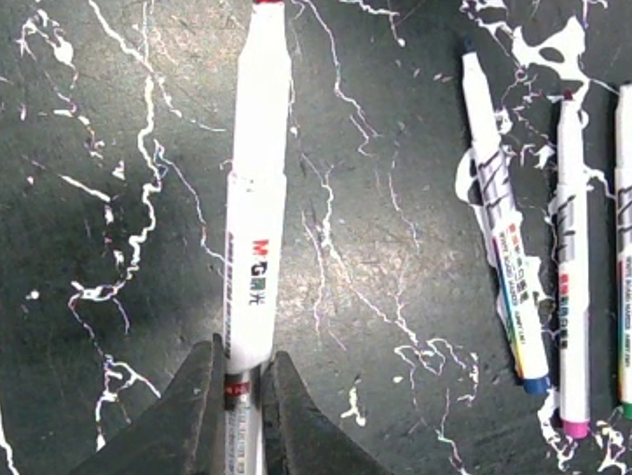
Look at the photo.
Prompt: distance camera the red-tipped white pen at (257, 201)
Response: It's roughly 4.5 in from the lens.

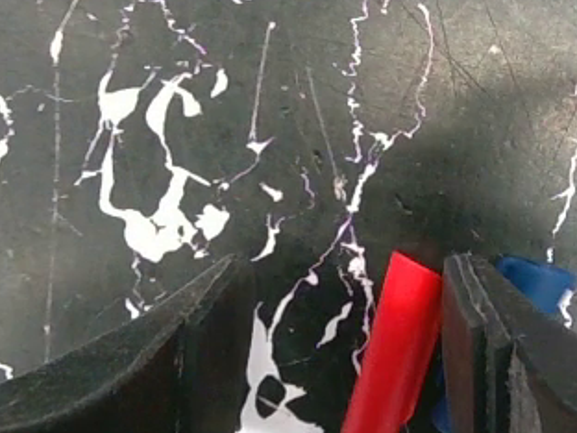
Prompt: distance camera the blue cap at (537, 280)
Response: It's roughly 5.6 in from the lens.

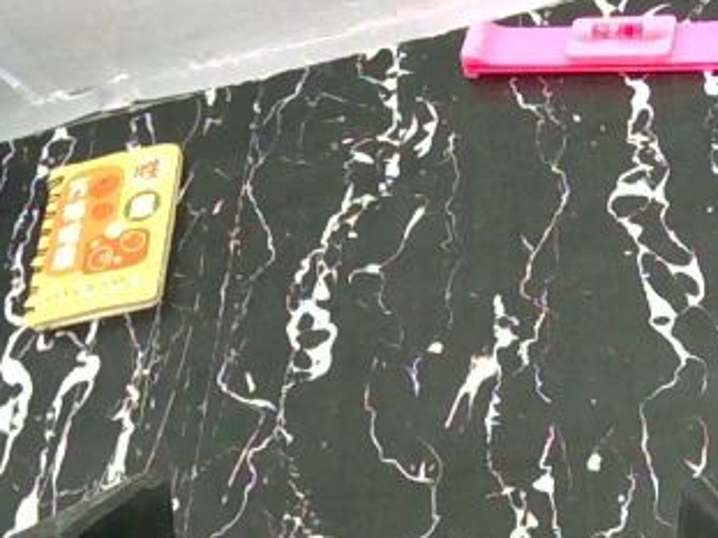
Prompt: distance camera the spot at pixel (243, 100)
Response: It's roughly 21.3 in from the lens.

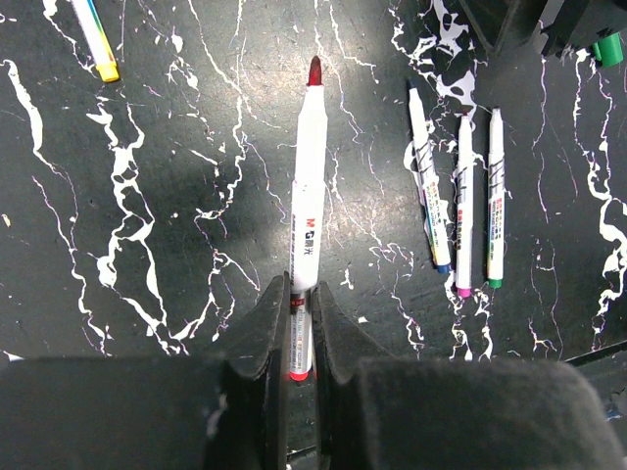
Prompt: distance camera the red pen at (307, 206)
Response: It's roughly 4.7 in from the lens.

